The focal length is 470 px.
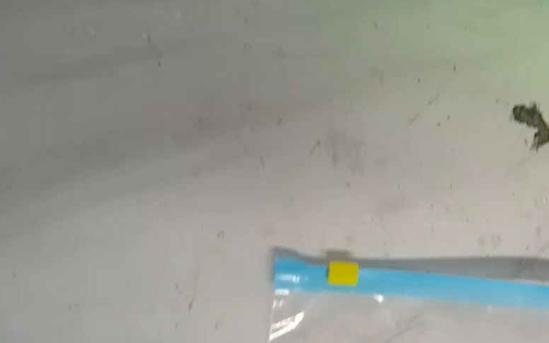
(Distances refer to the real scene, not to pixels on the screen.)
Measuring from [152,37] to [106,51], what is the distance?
18 millimetres

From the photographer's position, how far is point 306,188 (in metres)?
0.23

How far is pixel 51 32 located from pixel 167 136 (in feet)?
0.18

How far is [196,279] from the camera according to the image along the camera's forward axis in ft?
0.72

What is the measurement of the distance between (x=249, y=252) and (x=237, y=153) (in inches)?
1.65

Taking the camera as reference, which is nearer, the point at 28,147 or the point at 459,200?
the point at 28,147

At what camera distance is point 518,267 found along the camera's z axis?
243 millimetres

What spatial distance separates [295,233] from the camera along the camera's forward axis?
0.23 meters

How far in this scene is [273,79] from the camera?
0.785 feet

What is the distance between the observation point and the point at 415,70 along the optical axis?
0.25 m

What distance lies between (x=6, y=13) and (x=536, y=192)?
259 mm

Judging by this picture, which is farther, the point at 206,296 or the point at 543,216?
the point at 543,216

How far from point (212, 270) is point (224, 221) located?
0.066 feet

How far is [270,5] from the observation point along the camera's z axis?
0.24m

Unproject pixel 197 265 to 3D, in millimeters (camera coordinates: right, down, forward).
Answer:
(-30, 37, 220)

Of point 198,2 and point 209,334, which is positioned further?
point 198,2

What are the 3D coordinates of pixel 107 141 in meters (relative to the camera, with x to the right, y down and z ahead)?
(-0.063, -0.011, 0.224)

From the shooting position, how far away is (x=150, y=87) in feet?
0.76

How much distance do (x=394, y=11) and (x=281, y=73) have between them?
72 mm

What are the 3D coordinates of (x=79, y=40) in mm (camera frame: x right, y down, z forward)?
(-73, -49, 229)

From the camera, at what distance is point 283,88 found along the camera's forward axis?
0.24 metres
